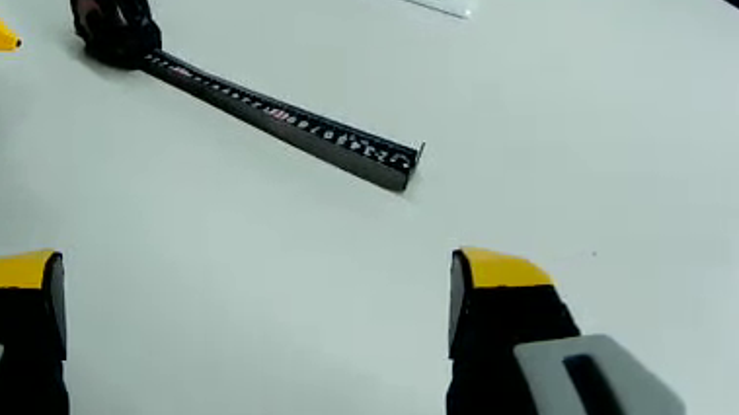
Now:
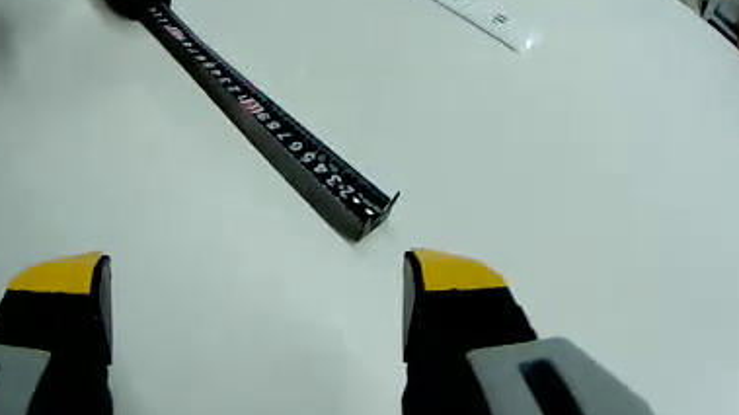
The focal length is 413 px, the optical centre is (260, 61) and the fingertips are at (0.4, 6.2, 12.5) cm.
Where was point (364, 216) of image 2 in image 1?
[403, 169]
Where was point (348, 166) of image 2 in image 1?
[375, 137]
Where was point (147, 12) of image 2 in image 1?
[144, 60]
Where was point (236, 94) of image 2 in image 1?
[261, 108]
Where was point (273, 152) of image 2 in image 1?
[313, 145]
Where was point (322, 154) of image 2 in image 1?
[352, 135]
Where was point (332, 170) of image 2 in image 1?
[364, 144]
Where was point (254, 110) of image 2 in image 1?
[281, 116]
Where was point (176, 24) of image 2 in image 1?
[177, 64]
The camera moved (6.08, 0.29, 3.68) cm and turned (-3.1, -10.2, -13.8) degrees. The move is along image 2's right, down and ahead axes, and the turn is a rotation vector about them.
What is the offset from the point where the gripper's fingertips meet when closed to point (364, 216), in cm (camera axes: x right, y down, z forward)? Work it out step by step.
Same point in image 1: (403, 169)
Lens distortion: small
Without the rotation = (403, 169) rotated by (3.1, 10.2, 13.8) degrees = (458, 195)
Shift in x = 458 - 364 = 94 px
Pixels from centre = 458 - 260 = 198 px
Depth = (focal length · move right - pixels from centre · move ahead) / shift = (413 · 6.08 - 198 · 3.68) / 94 = (2511.04 - 728.64) / 94 = 1782.4 / 94 = 19.0 cm
Right of the camera ≈ 5.1 cm
Down from the camera ≈ 7.6 cm
From the fingertips = (right, down, depth) - fingertips = (5.1, 7.6, 19.0) - (0.4, 6.2, 12.5) = (4.7, 1.4, 6.5) cm
Between the fingers? no
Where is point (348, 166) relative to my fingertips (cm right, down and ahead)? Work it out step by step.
Same point in image 1: (375, 137)
Lens distortion: small
Without the rotation = (375, 137) rotated by (3.1, 10.2, 13.8) degrees = (436, 154)
Shift in x = 436 - 348 = 88 px
Pixels from centre = 436 - 260 = 176 px
Depth = (focal length · move right - pixels from centre · move ahead) / shift = (413 · 6.08 - 176 · 3.68) / 88 = (2511.04 - 647.68) / 88 = 1863.36 / 88 = 21.2 cm
Right of the camera ≈ 4.6 cm
Down from the camera ≈ 5.6 cm
From the fingertips = (right, down, depth) - fingertips = (4.6, 5.6, 21.2) - (0.4, 6.2, 12.5) = (4.2, -0.6, 8.7) cm
Between the fingers? no
